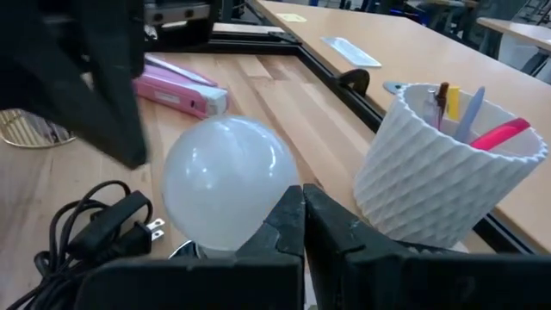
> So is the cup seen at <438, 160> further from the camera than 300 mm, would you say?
no
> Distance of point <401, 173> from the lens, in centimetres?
23.3 cm
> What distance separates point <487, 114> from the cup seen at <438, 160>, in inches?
3.8 in
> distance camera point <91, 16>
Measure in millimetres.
113 mm
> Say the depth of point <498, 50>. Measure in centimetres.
209.6 cm
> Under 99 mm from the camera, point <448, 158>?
no
